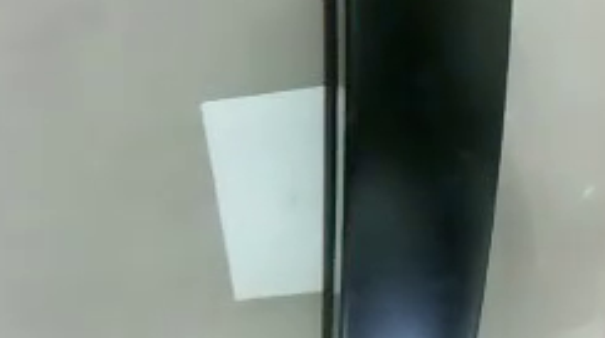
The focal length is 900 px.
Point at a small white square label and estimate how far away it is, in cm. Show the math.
Position in the image: (265, 139)
Opposite edges: (262, 97), (289, 295)
Span in pixels = sqrt((289 - 262)**2 + (295 - 97)**2) = 200 px
True span ~ 4.9 cm
Depth = focal length * true span / span in pixels = 900 * 4.9 / 200 = 22.1 cm
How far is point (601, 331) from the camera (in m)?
0.212
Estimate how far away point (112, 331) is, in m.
0.225
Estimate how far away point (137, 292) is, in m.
0.220
